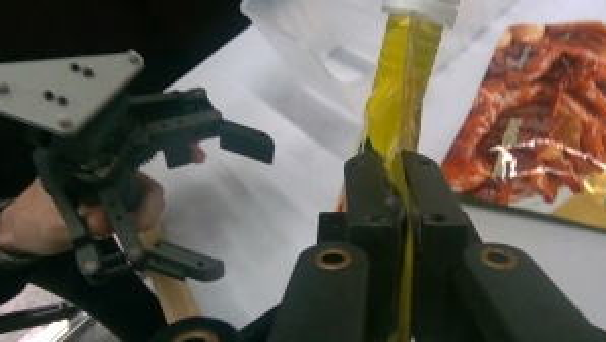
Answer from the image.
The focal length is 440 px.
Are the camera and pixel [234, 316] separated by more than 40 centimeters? no
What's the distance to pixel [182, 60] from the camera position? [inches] 52.8 inches
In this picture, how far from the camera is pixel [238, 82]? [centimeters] 48.7 centimeters
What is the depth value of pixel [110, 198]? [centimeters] 26.7 centimeters
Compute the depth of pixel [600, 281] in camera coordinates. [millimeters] 204 millimeters
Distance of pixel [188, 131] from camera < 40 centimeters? yes
